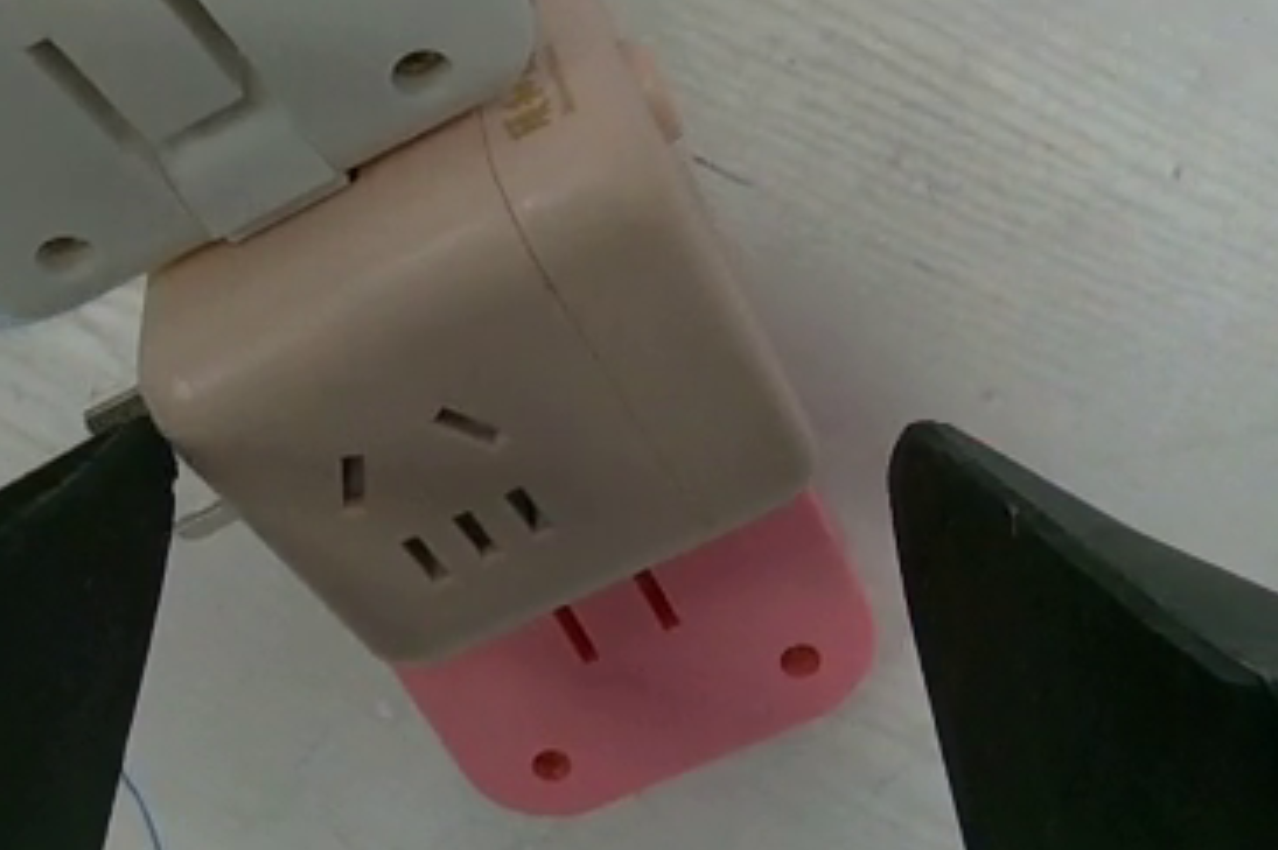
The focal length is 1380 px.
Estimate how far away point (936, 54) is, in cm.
20.5
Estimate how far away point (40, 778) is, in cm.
11.3
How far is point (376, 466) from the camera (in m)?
0.14
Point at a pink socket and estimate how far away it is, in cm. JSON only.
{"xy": [516, 411], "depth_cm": 13.9}
